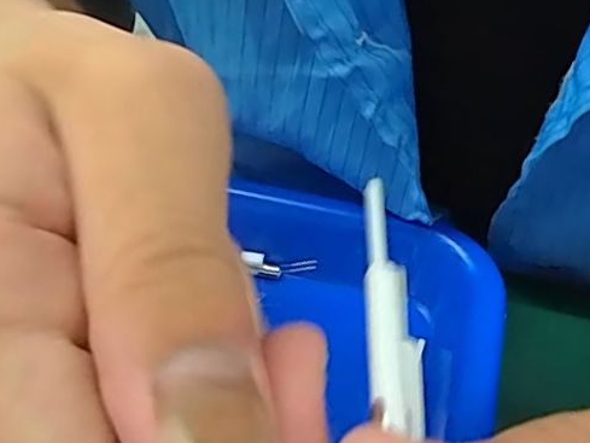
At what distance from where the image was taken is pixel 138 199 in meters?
0.09

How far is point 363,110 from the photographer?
19.6 centimetres

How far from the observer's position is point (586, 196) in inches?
8.14

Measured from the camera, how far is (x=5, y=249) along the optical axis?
89 mm

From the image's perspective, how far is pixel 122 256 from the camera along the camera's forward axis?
88 mm

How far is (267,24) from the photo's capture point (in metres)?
0.21

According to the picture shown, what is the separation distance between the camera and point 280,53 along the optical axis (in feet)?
0.69

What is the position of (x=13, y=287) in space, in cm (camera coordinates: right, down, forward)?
(-3.5, 0.9, 8.7)

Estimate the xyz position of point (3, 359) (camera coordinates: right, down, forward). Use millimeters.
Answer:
(-34, 17, 81)

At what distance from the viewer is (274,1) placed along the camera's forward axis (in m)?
0.20

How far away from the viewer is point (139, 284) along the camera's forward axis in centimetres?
8.5
